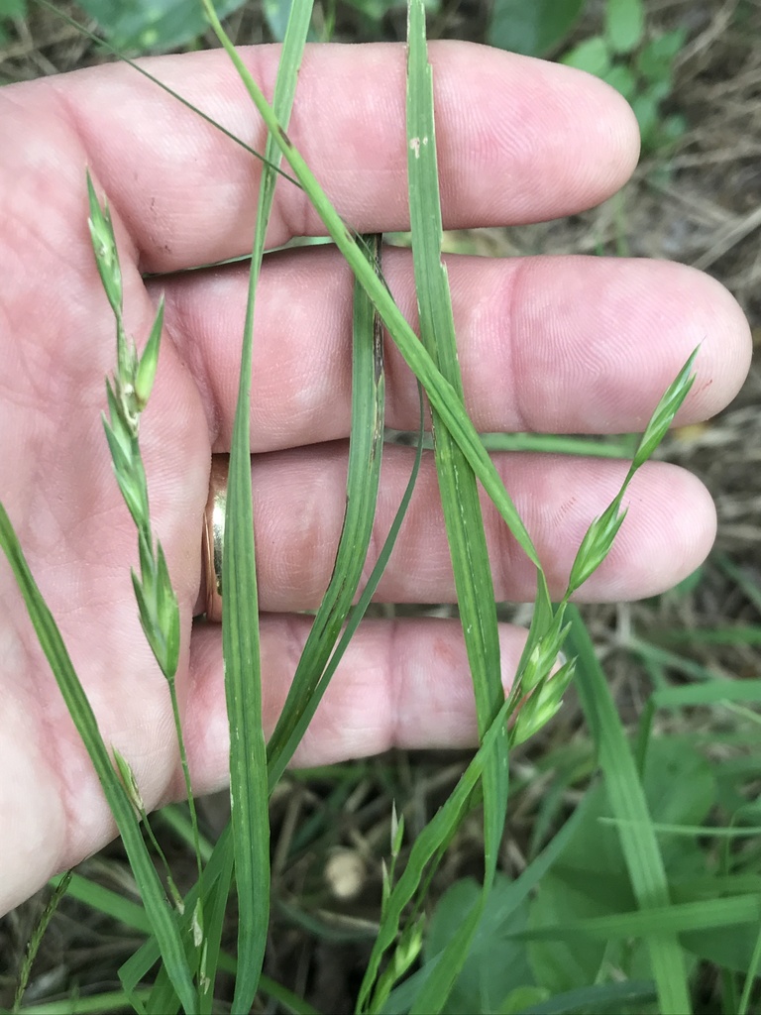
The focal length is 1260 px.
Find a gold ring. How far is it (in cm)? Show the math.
Location: (214, 536)
Edges: (210, 620), (218, 455)
Size in pixels = √((218 − 210)² + (620 − 455)²) = 165 px
Physical size ≈ 2.3 cm
Distance = focal length × physical size ÷ size in pixels = 1260 × 2.3 ÷ 165 = 17.6 cm
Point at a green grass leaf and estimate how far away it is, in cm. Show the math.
Location: (243, 586)
Edges: (236, 1005), (292, 10)
Size in pixels = √((292 − 236)² + (1005 − 10)²) = 997 px
Physical size ≈ 11.0 cm
Distance = focal length × physical size ÷ size in pixels = 1260 × 11.0 ÷ 997 = 13.9 cm
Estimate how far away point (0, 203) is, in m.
0.148
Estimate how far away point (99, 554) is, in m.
0.160
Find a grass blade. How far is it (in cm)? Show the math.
Location: (352, 526)
Edges: (271, 787), (377, 235)
Size in pixels = √((377 − 271)² + (787 − 235)²) = 562 px
Physical size ≈ 6.8 cm
Distance = focal length × physical size ÷ size in pixels = 1260 × 6.8 ÷ 562 = 15.2 cm
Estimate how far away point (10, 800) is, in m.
0.149
